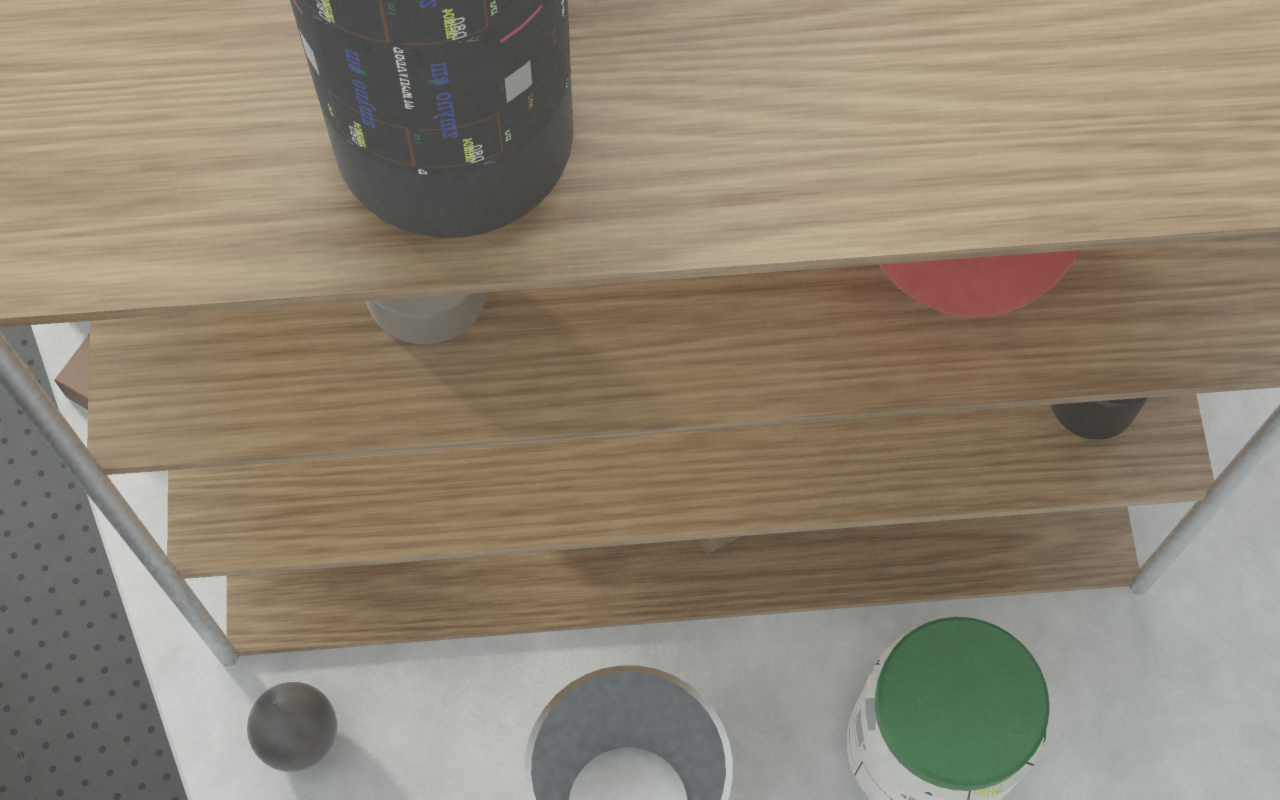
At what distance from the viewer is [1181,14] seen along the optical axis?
2.040 ft

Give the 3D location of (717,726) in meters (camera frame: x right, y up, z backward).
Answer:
(0.034, -0.143, -0.840)

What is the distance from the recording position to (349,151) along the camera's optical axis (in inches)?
22.10

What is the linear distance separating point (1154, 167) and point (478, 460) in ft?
1.16

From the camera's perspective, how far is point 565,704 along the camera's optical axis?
85.3cm

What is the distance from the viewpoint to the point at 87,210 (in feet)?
1.94

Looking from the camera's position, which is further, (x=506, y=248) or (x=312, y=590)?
(x=312, y=590)

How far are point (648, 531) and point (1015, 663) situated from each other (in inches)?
6.85

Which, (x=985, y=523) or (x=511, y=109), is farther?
(x=985, y=523)

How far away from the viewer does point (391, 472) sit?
84.3cm

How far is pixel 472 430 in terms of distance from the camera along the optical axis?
70.8 centimetres

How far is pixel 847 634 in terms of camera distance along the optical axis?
960 mm

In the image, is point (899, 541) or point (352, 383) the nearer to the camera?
point (352, 383)

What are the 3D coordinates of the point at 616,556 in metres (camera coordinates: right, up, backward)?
(-0.012, -0.079, -0.968)

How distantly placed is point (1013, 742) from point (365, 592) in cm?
33.0

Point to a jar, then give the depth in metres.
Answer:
[949, 715], 0.839 metres

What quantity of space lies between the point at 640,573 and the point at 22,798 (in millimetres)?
1110

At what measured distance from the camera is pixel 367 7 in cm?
47.5
